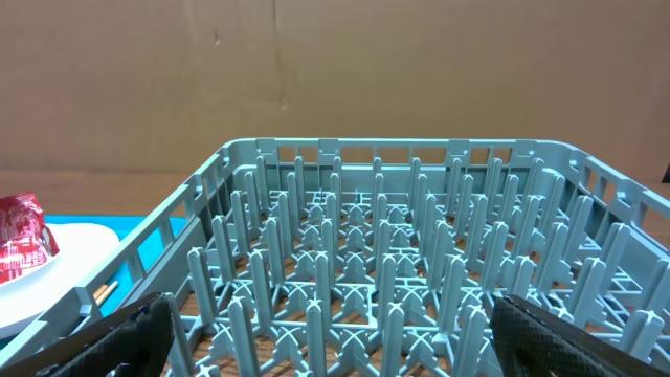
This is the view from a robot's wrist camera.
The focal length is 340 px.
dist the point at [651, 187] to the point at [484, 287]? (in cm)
47.9 cm
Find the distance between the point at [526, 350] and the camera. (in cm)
8.0 cm
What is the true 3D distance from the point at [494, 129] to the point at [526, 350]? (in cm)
57.3 cm
